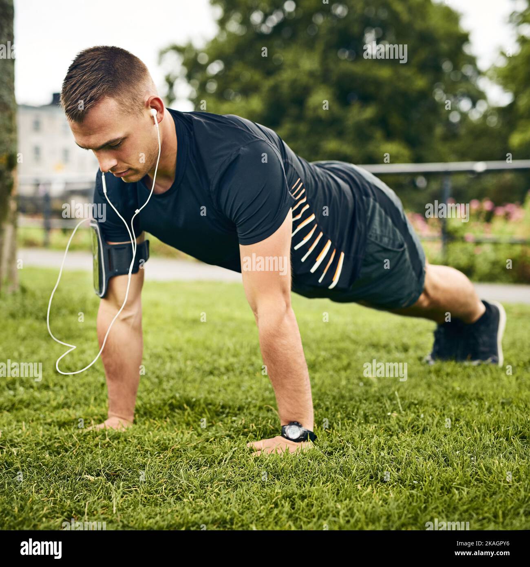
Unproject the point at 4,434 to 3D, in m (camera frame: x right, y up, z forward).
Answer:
(-1.19, -0.69, 2.67)

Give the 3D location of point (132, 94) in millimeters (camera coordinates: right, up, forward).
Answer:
(-510, 727, 2252)

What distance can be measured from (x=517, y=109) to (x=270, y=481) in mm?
23263

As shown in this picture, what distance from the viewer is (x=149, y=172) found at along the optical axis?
8.33ft

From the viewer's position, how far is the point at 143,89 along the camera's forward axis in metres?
2.29

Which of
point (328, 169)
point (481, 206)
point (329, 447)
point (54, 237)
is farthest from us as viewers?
point (54, 237)

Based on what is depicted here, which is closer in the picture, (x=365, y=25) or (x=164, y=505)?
(x=164, y=505)

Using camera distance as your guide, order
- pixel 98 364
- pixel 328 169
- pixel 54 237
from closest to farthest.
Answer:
1. pixel 328 169
2. pixel 98 364
3. pixel 54 237

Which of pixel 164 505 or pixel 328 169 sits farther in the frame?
pixel 328 169

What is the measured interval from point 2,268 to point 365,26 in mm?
20050

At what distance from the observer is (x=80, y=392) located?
3367 millimetres

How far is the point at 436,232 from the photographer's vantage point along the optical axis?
878 centimetres

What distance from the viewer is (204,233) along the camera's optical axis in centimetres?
259

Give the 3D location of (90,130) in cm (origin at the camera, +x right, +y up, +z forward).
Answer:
(-67, 59, 223)

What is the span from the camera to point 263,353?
7.79 ft

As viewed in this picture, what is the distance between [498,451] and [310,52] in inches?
854

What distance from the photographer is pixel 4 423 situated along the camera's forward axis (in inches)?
113

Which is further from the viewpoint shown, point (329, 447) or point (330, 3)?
point (330, 3)

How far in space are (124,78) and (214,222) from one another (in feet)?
2.22

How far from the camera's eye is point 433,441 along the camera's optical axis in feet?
8.05

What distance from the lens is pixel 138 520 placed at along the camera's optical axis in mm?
1908

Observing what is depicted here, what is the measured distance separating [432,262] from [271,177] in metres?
6.29

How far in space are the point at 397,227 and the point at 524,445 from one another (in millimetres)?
1263
